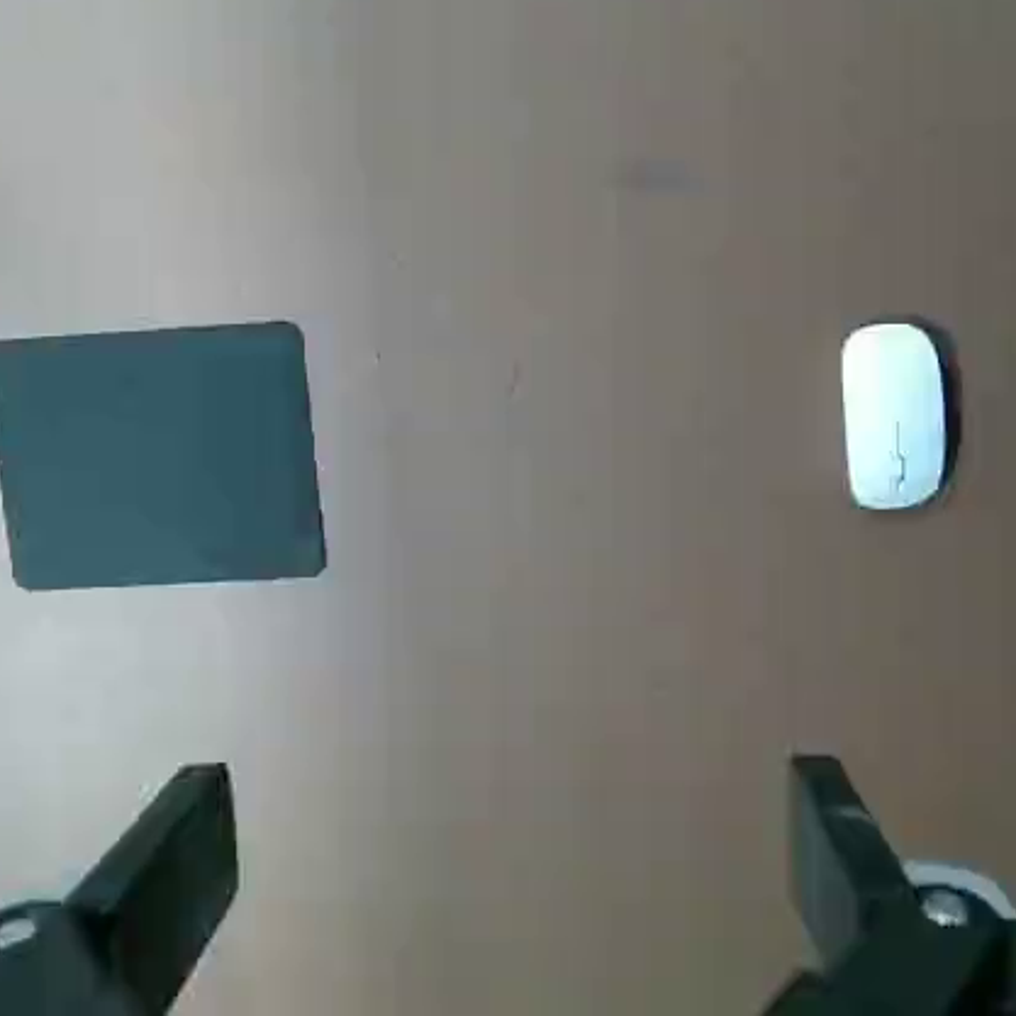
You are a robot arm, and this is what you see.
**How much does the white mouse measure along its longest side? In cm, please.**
11.3 cm.

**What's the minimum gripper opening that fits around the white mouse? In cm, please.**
5.8 cm.

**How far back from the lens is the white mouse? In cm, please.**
56.4 cm.

